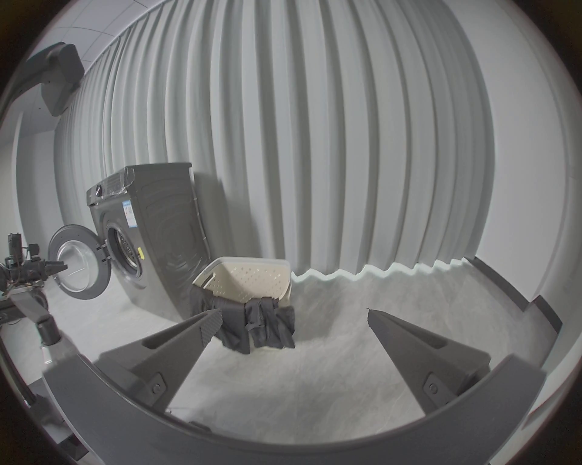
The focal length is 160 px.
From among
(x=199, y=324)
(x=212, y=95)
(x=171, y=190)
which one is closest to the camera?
(x=199, y=324)

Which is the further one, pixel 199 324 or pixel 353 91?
pixel 353 91

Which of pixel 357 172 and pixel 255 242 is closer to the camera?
pixel 357 172

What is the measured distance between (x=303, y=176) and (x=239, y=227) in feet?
1.745

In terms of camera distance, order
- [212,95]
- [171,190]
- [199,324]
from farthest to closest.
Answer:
1. [212,95]
2. [171,190]
3. [199,324]

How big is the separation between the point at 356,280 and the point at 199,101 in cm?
161.5

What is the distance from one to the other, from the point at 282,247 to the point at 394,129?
41.04 inches

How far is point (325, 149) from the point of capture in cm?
80.2

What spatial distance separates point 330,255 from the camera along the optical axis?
1.042 metres

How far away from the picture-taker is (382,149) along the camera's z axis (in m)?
0.796

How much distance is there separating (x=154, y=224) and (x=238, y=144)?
657 millimetres

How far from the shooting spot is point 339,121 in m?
0.742

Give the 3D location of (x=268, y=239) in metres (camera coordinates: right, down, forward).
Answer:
(-0.151, 0.047, 1.035)

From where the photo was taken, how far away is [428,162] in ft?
2.358

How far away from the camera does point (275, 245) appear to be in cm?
105.9

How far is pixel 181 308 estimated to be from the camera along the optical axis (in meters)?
0.677

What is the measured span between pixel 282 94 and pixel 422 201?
1.072m

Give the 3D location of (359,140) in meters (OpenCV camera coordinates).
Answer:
(0.377, -0.514, 0.763)

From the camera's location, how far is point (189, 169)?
0.766 metres

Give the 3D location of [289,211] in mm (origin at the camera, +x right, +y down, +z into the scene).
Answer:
(-12, -129, 975)

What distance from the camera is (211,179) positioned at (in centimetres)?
95.4

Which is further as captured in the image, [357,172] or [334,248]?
[334,248]

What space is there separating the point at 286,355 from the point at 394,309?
644 millimetres
